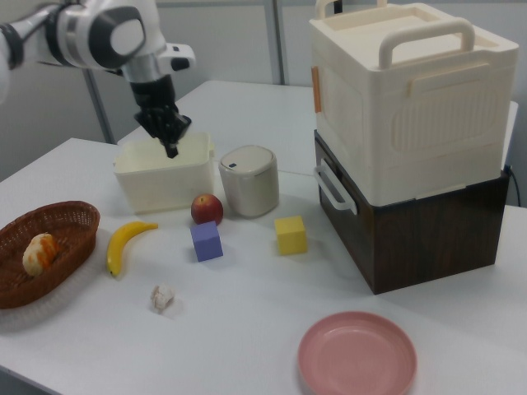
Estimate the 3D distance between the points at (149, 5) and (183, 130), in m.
0.229
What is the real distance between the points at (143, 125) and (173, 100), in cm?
10.1
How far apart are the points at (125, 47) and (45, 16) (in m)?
0.133
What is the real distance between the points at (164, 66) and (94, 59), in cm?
14.2
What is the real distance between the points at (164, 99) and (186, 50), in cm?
9.5
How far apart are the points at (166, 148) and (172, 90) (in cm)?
12.8
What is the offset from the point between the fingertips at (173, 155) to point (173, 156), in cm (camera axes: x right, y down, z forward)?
0.2, 0.2, -1.0
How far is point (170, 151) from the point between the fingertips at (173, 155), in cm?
2.4
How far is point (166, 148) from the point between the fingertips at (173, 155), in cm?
2.6
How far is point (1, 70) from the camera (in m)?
0.595
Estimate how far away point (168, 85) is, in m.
0.905
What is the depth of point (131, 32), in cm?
77.2
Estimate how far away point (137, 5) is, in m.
0.794
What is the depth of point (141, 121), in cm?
98.3
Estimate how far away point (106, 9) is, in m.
0.747
